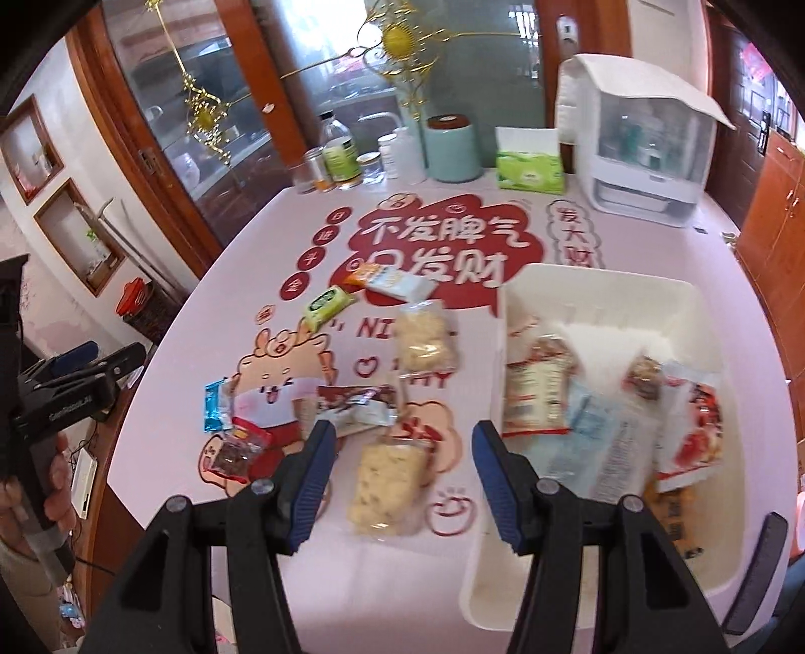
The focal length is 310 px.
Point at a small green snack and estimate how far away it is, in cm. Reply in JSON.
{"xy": [333, 301], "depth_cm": 40.9}
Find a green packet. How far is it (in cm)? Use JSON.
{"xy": [521, 171], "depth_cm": 47.6}
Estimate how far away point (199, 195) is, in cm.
111.0
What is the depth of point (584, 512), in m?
0.065
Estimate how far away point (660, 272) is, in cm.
34.2
